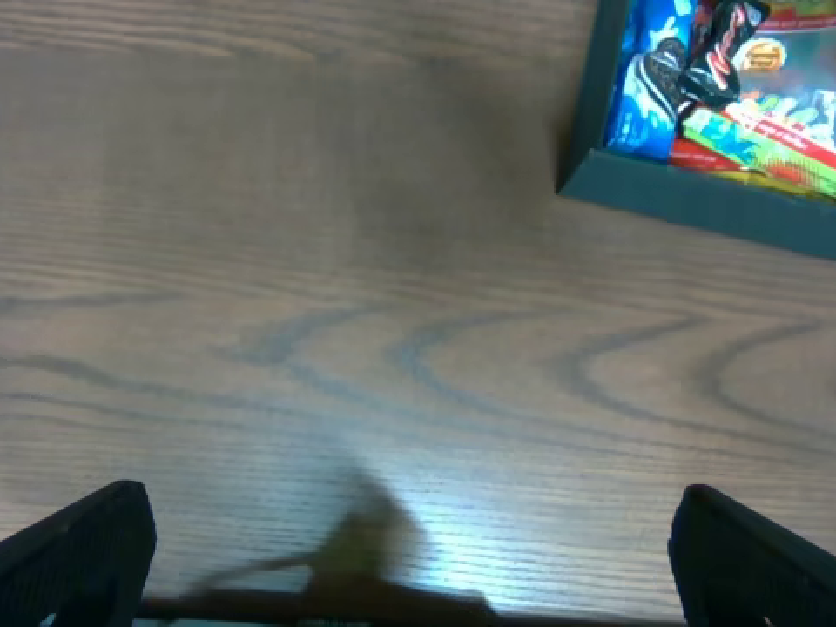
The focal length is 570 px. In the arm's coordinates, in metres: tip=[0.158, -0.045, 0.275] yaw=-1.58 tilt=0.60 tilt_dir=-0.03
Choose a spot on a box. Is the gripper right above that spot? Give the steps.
Box: at (814, 227)
Spot straight below the gripper: (398, 427)
Offset right in the image ≈ 0.262 m
Offset up in the image ≈ 0.128 m
Image right, in the arm's axes = (cos(yaw), sin(yaw)) = (cos(-1.58), sin(-1.58)) = (-0.009, -1.000)
Image up, in the arm's axes = (-sin(yaw), cos(yaw)) = (1.000, -0.009)
Move = offset right × image right + offset up × image up = 0.262 × (-0.009, -1.000) + 0.128 × (1.000, -0.009) = (0.126, -0.263) m
Target = tip + move = (0.158, -0.045) + (0.126, -0.263) = (0.284, -0.308) m
Distance to move = √(0.126² + (-0.263)²) = 0.292 m
Lined up (within 0.02 m)? 0.292 ≥ 0.02, so no
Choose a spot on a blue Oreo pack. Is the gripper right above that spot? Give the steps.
Blue Oreo pack: at (648, 98)
Spot straight below the gripper: (398, 427)
Offset right in the image ≈ 0.140 m
Offset up in the image ≈ 0.189 m
Image right, in the arm's axes = (cos(yaw), sin(yaw)) = (cos(-1.58), sin(-1.58)) = (-0.009, -1.000)
Image up, in the arm's axes = (-sin(yaw), cos(yaw)) = (1.000, -0.009)
Move = offset right × image right + offset up × image up = 0.140 × (-0.009, -1.000) + 0.189 × (1.000, -0.009) = (0.188, -0.142) m
Target = tip + move = (0.158, -0.045) + (0.188, -0.142) = (0.346, -0.187) m
Distance to move = √(0.188² + (-0.142)²) = 0.236 m
Lined up (within 0.02 m)? 0.236 ≥ 0.02, so no
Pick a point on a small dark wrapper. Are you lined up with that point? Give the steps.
Small dark wrapper: at (709, 77)
Spot straight below the gripper: (398, 427)
Offset right in the image ≈ 0.181 m
Offset up in the image ≈ 0.208 m
Image right, in the arm's axes = (cos(yaw), sin(yaw)) = (cos(-1.58), sin(-1.58)) = (-0.009, -1.000)
Image up, in the arm's axes = (-sin(yaw), cos(yaw)) = (1.000, -0.009)
Move = offset right × image right + offset up × image up = 0.181 × (-0.009, -1.000) + 0.208 × (1.000, -0.009) = (0.206, -0.183) m
Target = tip + move = (0.158, -0.045) + (0.206, -0.183) = (0.364, -0.228) m
Distance to move = √(0.206² + (-0.183)²) = 0.276 m
Lined up (within 0.02 m)? 0.276 ≥ 0.02, so no
